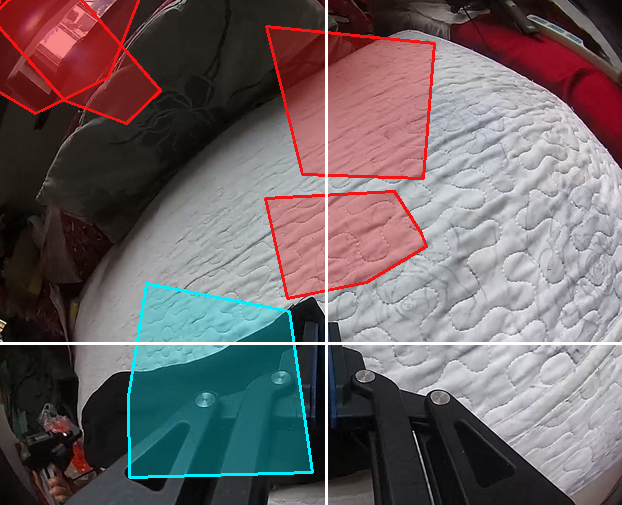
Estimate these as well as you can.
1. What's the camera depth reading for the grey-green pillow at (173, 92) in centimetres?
about 26.0 centimeters
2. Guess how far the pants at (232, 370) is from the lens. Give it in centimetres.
about 15.3 centimeters
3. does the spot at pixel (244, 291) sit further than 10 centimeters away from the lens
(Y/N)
Y
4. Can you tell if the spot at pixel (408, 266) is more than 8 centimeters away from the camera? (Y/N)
Y
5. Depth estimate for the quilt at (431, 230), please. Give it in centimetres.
about 13.1 centimeters
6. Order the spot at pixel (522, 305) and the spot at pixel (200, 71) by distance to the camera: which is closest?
the spot at pixel (522, 305)
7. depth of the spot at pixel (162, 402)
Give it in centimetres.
about 16.7 centimeters
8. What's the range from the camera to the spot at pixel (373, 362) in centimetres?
about 11.9 centimeters
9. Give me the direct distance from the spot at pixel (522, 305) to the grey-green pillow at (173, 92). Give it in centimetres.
about 44.4 centimeters
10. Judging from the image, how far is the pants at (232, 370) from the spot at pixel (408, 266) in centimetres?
about 13.6 centimeters
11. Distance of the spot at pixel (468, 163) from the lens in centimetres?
about 13.3 centimeters
